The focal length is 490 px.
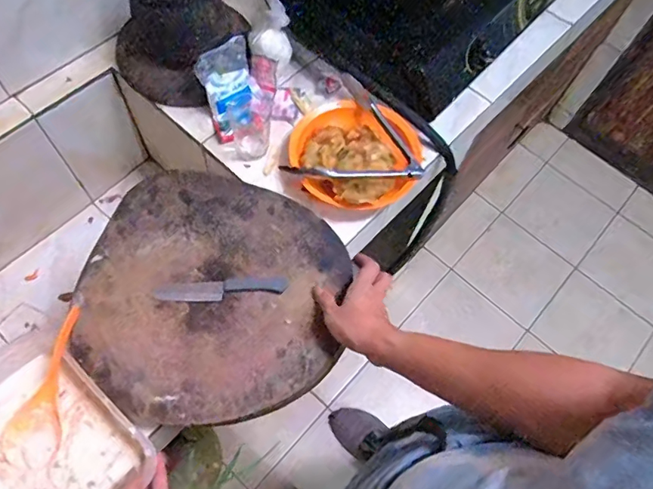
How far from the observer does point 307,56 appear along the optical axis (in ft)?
2.94

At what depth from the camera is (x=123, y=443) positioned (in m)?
0.60

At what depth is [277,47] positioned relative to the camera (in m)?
0.84

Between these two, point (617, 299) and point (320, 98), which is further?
point (617, 299)

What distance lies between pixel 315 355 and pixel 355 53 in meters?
0.53

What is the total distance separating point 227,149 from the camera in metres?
0.81

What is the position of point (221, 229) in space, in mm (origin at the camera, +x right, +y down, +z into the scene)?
(-150, -21, 703)

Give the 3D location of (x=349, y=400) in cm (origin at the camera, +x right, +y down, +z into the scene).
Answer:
(6.3, 43.2, 137.2)

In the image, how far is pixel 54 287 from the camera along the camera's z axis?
0.97 meters

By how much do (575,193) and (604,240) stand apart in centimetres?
18.1

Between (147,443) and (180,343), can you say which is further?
(180,343)

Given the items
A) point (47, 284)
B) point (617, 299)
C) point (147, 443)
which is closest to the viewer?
point (147, 443)

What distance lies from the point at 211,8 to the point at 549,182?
4.240ft

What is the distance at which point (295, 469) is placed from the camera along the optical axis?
1.30m

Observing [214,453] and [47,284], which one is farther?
[214,453]

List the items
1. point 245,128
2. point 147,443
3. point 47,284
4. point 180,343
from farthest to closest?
point 47,284 → point 245,128 → point 180,343 → point 147,443

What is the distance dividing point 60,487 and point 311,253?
0.41m

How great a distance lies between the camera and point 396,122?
0.81m

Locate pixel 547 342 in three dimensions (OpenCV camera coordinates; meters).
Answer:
(0.663, 0.294, 1.494)

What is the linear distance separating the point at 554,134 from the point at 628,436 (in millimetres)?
1670

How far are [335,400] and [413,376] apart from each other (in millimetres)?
890

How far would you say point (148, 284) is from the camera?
65.9cm

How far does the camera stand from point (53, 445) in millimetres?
592
